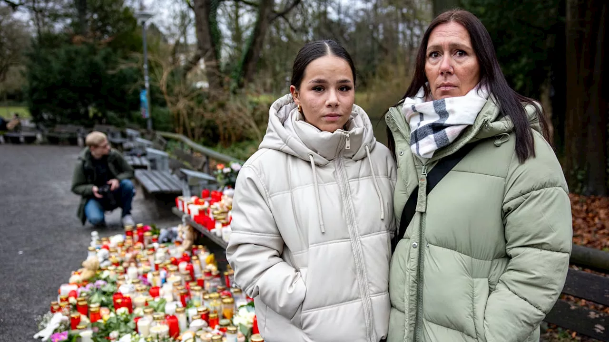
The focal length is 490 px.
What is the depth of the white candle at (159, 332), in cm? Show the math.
Edges: (150, 331), (168, 331)
Physical size ≈ 13.1 cm
Apparent size = 168 - 150 = 18 px
Depth = focal length * physical size / apparent size = 490 * 13.1 / 18 = 356.6 cm
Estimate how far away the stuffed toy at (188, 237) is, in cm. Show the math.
Edges: (188, 224), (187, 250)
Physical size ≈ 28.1 cm
Apparent size = sqrt((188 - 187)^2 + (250 - 224)^2) = 26 px
Depth = focal length * physical size / apparent size = 490 * 28.1 / 26 = 529.6 cm
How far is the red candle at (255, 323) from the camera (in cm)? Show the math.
Edges: (254, 316), (257, 333)
Physical size ≈ 11.7 cm
Apparent size = sqrt((257 - 254)^2 + (333 - 316)^2) = 17 px
Depth = focal length * physical size / apparent size = 490 * 11.7 / 17 = 337.2 cm
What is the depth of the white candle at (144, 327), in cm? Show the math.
Edges: (144, 317), (144, 337)
Physical size ≈ 14.5 cm
Apparent size = 337 - 317 = 20 px
Depth = focal length * physical size / apparent size = 490 * 14.5 / 20 = 355.2 cm
